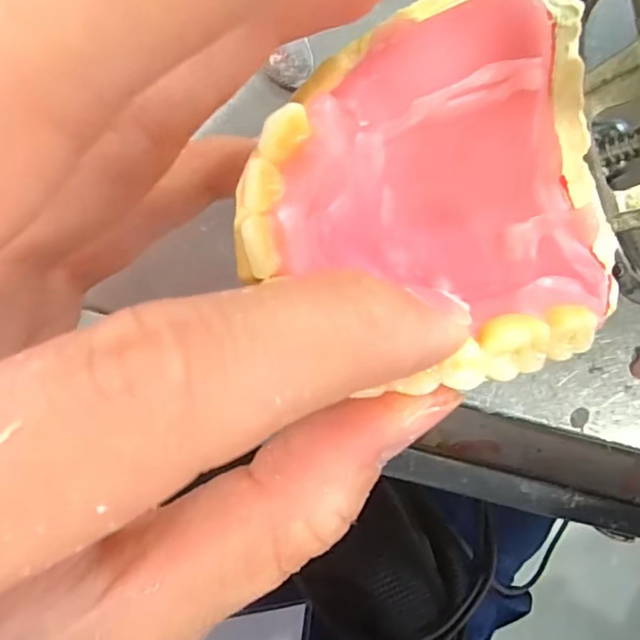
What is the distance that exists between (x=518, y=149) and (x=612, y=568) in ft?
4.347

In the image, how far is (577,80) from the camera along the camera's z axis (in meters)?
0.085

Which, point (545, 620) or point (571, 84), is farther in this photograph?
point (545, 620)

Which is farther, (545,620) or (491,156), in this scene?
(545,620)

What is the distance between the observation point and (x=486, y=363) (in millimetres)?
76

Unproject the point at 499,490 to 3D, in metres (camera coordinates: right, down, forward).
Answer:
(0.081, 0.077, 0.242)

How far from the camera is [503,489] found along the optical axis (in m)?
0.242

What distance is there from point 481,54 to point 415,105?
0.012 m

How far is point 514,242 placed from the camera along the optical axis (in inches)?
3.62

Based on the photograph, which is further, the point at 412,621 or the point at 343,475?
the point at 412,621

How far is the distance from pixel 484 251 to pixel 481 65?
28mm

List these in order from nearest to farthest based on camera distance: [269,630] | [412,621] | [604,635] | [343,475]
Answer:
[343,475] → [269,630] → [412,621] → [604,635]

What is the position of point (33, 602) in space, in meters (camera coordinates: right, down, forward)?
(-0.035, 0.035, 0.067)

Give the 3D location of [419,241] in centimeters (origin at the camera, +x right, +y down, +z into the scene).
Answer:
(1.7, -1.3, 9.1)

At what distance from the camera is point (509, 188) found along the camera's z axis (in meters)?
0.092

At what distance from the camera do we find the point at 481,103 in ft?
0.277

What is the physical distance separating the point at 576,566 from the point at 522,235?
1.298 metres

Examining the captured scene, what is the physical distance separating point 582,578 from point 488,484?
114.4 centimetres

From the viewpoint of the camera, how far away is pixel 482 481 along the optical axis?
0.241 meters

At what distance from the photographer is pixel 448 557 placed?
413 millimetres

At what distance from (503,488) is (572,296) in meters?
0.181

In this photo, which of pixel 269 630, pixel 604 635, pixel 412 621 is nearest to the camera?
pixel 269 630

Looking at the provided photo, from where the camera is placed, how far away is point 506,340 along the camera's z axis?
0.077 meters
